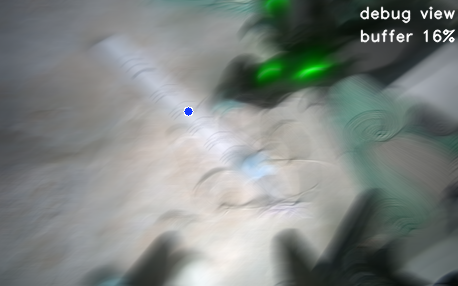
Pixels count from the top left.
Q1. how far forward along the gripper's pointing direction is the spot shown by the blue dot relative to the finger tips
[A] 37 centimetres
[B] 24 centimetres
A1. [B] 24 centimetres

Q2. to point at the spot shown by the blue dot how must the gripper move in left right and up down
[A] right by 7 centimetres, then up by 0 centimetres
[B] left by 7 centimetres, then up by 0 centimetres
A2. [B] left by 7 centimetres, then up by 0 centimetres

